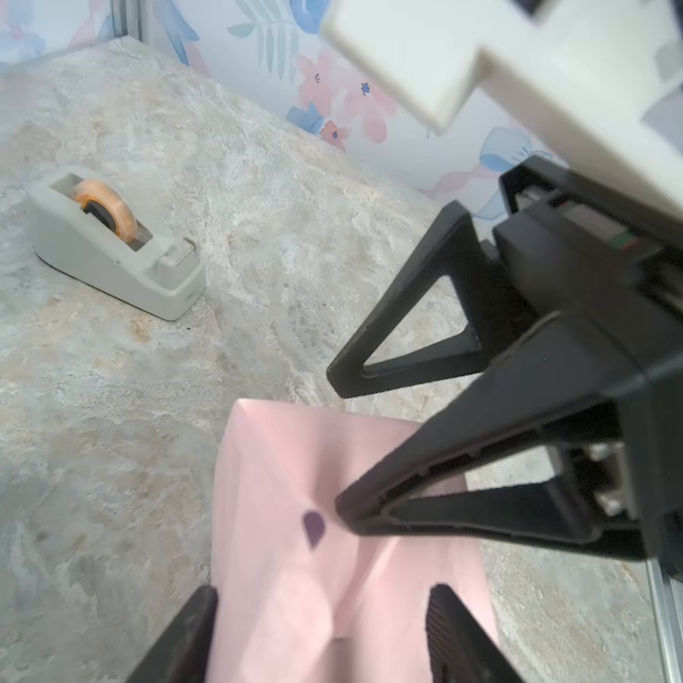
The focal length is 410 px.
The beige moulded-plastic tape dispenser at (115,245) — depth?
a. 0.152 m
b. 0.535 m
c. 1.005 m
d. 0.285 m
d.
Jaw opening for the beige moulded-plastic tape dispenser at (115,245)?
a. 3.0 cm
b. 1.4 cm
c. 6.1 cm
c.
